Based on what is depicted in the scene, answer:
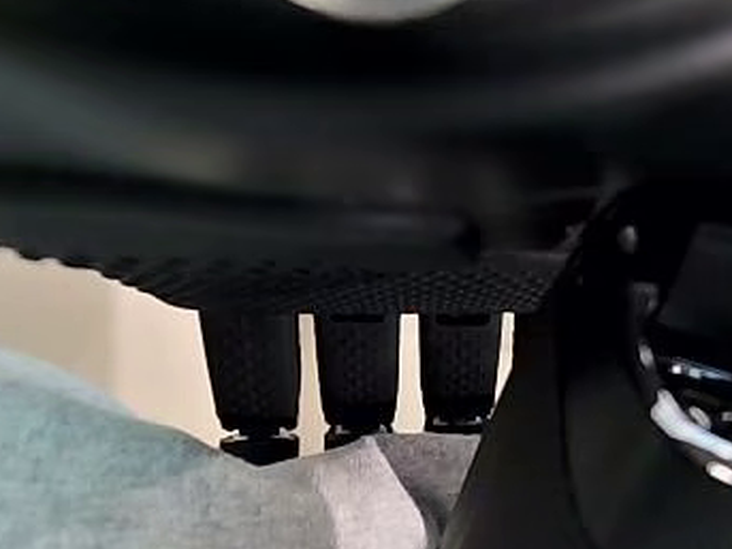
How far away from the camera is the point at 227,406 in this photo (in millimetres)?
119

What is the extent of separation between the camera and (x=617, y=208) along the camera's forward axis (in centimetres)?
6.8

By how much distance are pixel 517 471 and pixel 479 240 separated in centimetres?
2.7

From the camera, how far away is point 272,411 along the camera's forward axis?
0.122 meters

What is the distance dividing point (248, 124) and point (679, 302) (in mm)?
44

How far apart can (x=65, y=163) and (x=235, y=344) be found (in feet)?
0.186

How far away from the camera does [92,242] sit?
69 millimetres

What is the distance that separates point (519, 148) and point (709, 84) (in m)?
0.015

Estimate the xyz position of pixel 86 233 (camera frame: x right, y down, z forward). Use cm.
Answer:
(-2.7, -0.3, 6.7)

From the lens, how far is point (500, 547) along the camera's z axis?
0.231 feet

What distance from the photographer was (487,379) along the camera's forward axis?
0.122 meters

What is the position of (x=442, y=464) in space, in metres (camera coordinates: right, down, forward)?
(0.013, 0.033, 0.110)

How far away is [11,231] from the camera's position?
0.068 metres

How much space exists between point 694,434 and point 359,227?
36mm

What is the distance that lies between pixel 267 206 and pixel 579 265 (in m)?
0.034

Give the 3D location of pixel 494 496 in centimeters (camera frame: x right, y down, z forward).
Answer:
(1.5, 2.7, 7.4)

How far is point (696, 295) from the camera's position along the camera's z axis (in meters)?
0.062

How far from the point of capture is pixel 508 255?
0.069 meters
